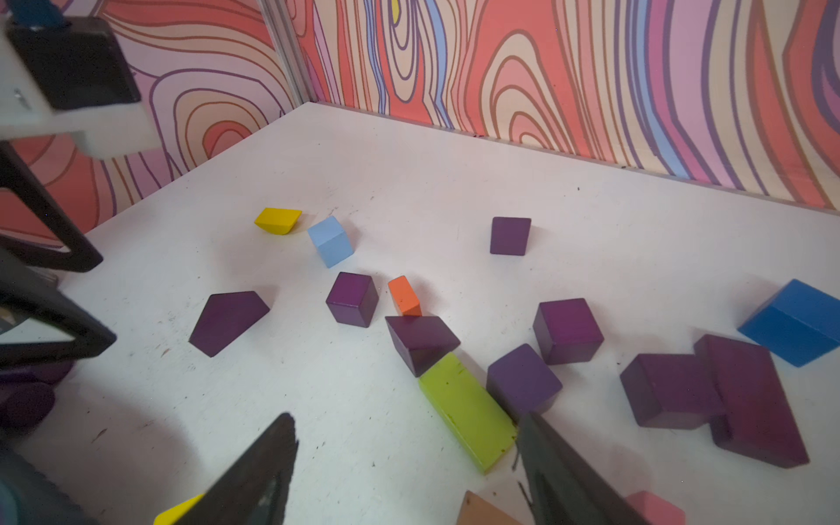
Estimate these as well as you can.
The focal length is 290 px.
Determine the axial distance between the fingertips and the green cuboid at pixel (468, 411). Report lengths in cm. 6.0 cm
Is the green cuboid at pixel (468, 411) on the gripper's line, within 3 cm? Write 1 for yes and 0 for no. 0
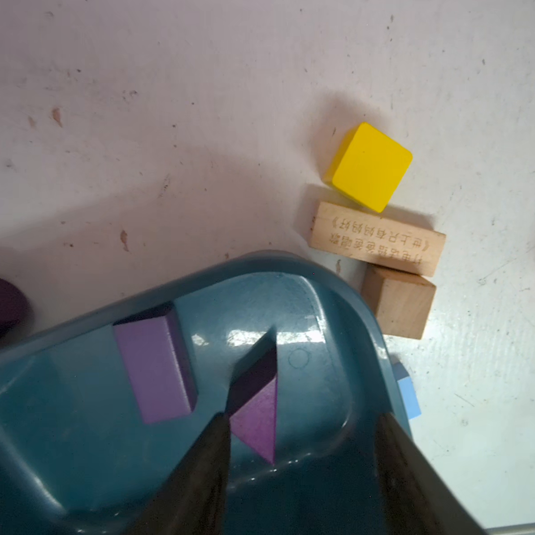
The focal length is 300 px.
Determine the axial distance between the fingertips and the engraved wooden block at pixel (377, 240). Report lengths in cm. 8.9 cm
Is the yellow cube at pixel (368, 166) on the gripper's line, within 3 cm? Write 1 for yes and 0 for no. 0
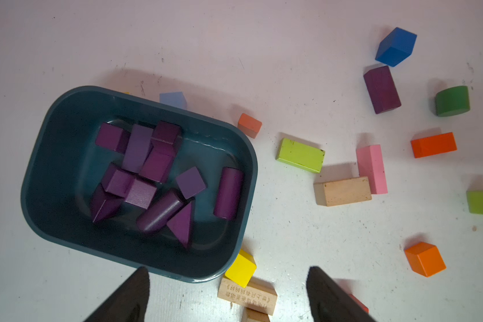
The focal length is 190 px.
Determine the axial distance between the fingertips and the storage bin at pixel (48, 191). Report lengths in cm. 13.2 cm
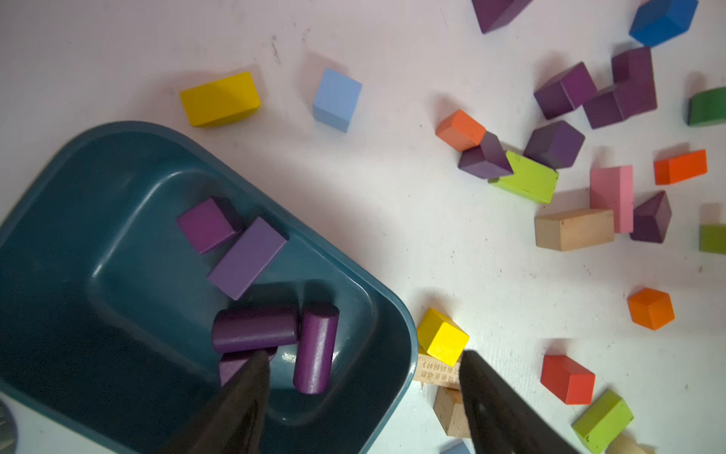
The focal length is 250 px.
Determine the axial distance between the fingertips and the storage bin at pixel (117, 235). Report lengths in cm. 10.5 cm
